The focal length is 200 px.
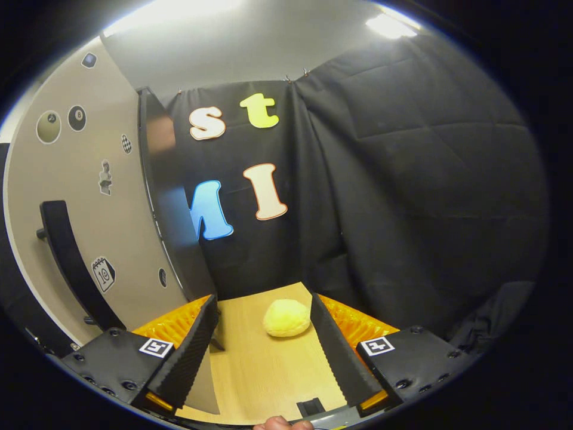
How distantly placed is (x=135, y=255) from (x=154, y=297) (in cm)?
8.5

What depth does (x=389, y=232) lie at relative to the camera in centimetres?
65.4

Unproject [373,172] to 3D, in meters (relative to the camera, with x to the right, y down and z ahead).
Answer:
(0.345, -0.188, 0.671)

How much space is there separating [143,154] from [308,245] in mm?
828

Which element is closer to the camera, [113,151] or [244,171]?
[113,151]

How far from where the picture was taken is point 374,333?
7.9 cm

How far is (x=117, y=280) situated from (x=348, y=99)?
38.43 inches

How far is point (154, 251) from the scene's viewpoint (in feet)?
0.93

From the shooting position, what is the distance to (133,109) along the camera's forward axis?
0.24m

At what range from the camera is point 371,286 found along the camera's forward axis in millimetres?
718

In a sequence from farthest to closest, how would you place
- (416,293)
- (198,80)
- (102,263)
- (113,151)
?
1. (198,80)
2. (416,293)
3. (113,151)
4. (102,263)

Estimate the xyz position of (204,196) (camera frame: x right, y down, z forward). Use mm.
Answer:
(-341, -92, 736)

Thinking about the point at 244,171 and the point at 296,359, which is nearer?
the point at 296,359

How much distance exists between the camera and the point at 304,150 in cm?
92.7

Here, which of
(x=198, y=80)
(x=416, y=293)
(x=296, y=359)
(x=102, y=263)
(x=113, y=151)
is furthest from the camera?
(x=198, y=80)

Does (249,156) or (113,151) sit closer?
(113,151)

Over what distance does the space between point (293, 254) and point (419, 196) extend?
667mm

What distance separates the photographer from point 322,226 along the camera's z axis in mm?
920

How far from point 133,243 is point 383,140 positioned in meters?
0.80

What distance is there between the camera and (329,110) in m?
0.76

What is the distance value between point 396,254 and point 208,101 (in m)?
1.16

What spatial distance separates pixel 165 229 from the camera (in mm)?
323

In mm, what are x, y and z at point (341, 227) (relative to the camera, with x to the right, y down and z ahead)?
(255, 62, 844)
